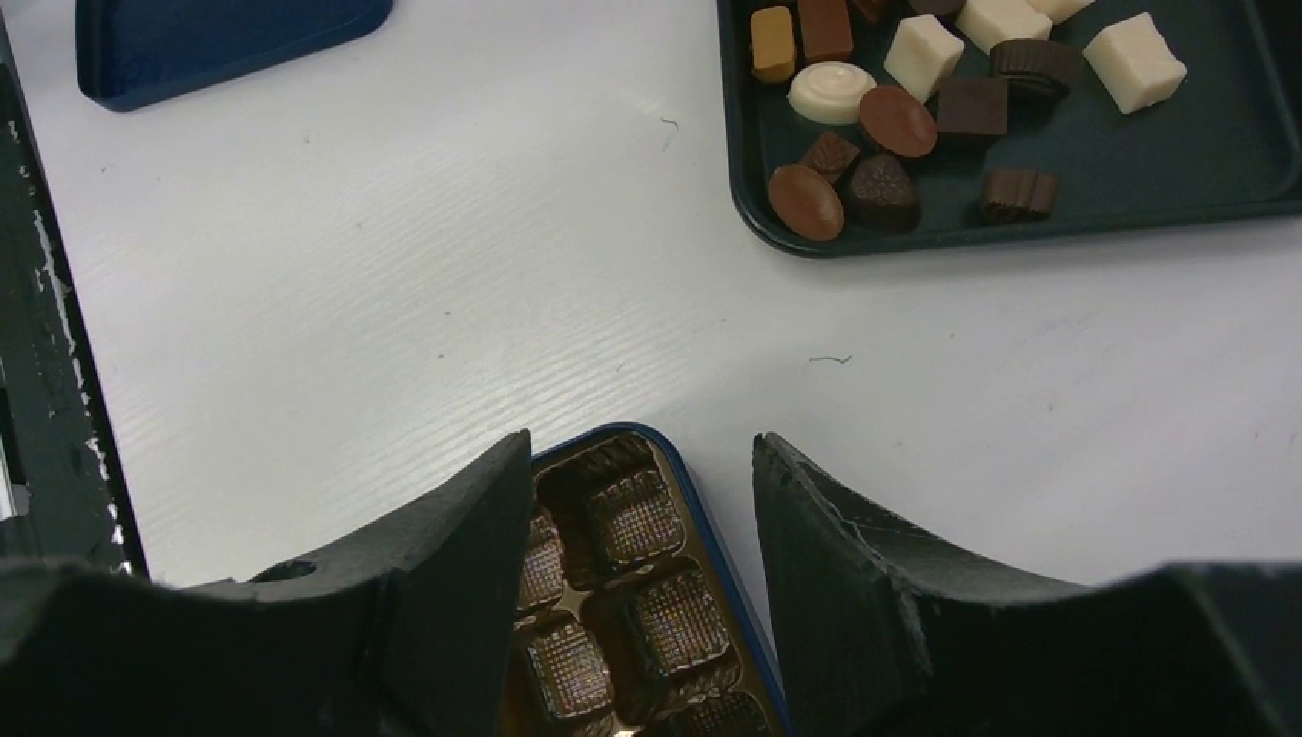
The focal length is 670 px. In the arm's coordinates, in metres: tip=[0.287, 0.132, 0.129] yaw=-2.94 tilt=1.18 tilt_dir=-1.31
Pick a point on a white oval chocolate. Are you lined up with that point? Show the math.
White oval chocolate: at (829, 85)
Going straight down, the gripper lands at: (671, 480)
Gap right in the image ≈ 0.068 m
Gap up in the image ≈ 0.175 m
Image right, in the arm's axes = (cos(yaw), sin(yaw)) = (cos(-2.94), sin(-2.94)) = (-0.980, -0.200)
Image up, in the arm's axes = (-sin(yaw), cos(yaw)) = (0.200, -0.980)
Move = gap right × image right + gap up × image up = 0.068 × (-0.980, -0.200) + 0.175 × (0.200, -0.980) = (-0.032, -0.185) m
Target = tip + move = (0.287, 0.132) + (-0.032, -0.185) = (0.255, -0.053) m
Length of the move = √((-0.032)² + (-0.185)²) = 0.188 m
Lined up (within 0.02 m)? 0.188 ≥ 0.02, so no
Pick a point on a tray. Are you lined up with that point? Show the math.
Tray: at (1195, 160)
Going straight down, the gripper lands at: (671, 480)
Gap right in the image ≈ 0.212 m
Gap up in the image ≈ 0.132 m
Image right, in the arm's axes = (cos(yaw), sin(yaw)) = (cos(-2.94), sin(-2.94)) = (-0.980, -0.200)
Image up, in the arm's axes = (-sin(yaw), cos(yaw)) = (0.200, -0.980)
Move = gap right × image right + gap up × image up = 0.212 × (-0.980, -0.200) + 0.132 × (0.200, -0.980) = (-0.181, -0.172) m
Target = tip + move = (0.287, 0.132) + (-0.181, -0.172) = (0.106, -0.040) m
Length of the move = √((-0.181)² + (-0.172)²) = 0.250 m
Lined up (within 0.02 m)? 0.250 ≥ 0.02, so no
